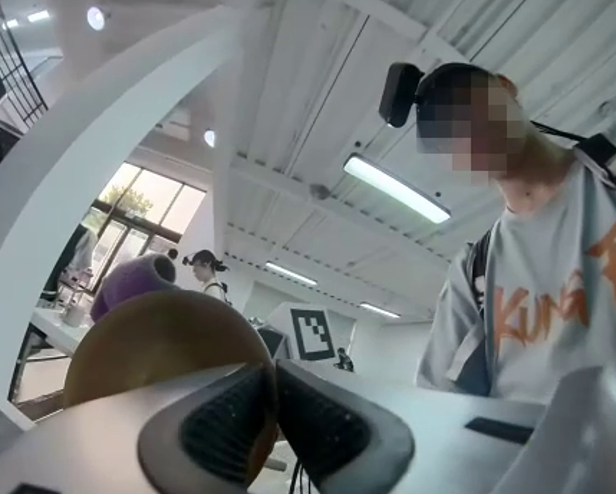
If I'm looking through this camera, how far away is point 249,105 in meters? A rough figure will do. 1.8
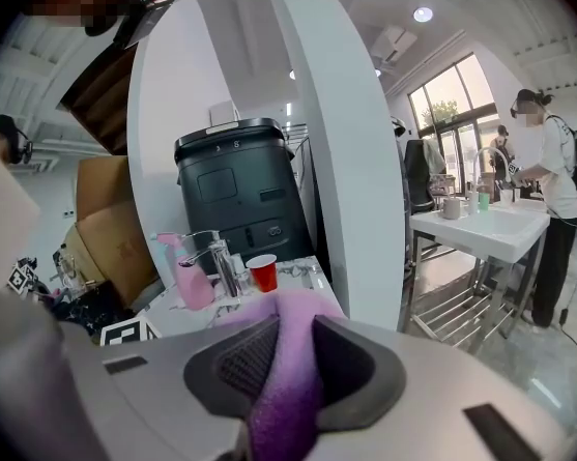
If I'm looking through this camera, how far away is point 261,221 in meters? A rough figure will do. 0.7
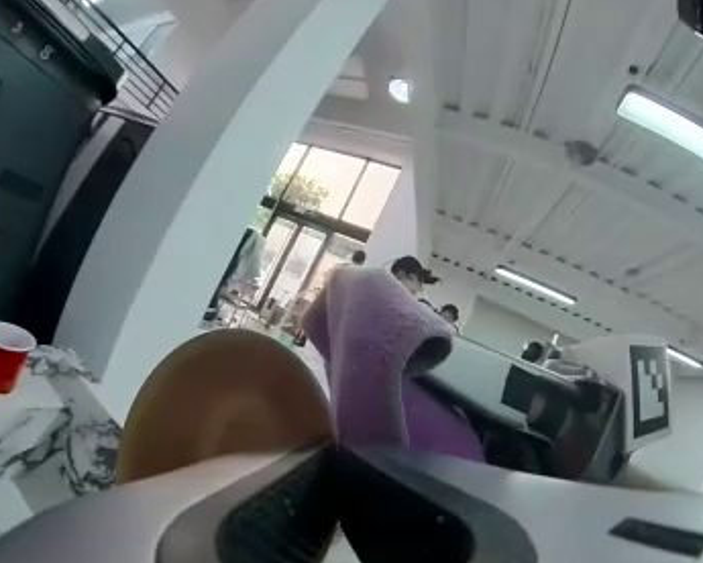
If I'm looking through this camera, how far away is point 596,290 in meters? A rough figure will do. 3.4
